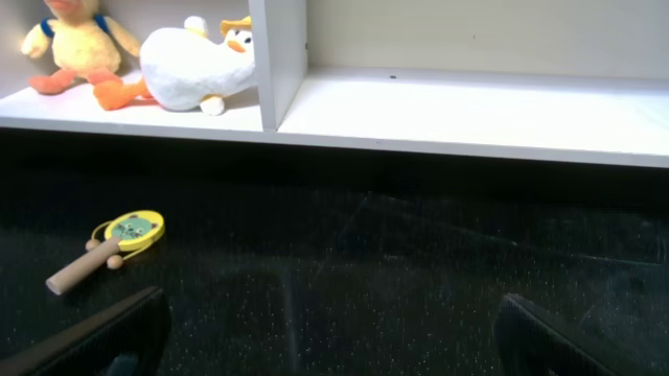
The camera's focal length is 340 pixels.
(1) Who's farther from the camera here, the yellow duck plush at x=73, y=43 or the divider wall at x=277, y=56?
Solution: the yellow duck plush
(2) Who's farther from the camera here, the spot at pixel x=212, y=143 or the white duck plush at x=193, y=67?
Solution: the spot at pixel x=212, y=143
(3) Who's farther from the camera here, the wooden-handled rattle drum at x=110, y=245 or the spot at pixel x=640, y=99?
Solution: the spot at pixel x=640, y=99
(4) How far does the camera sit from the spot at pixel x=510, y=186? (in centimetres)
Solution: ~39.7cm
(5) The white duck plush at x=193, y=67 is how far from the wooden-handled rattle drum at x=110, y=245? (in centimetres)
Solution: ~17.5cm
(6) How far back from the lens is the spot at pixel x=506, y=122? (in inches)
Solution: ~13.0in
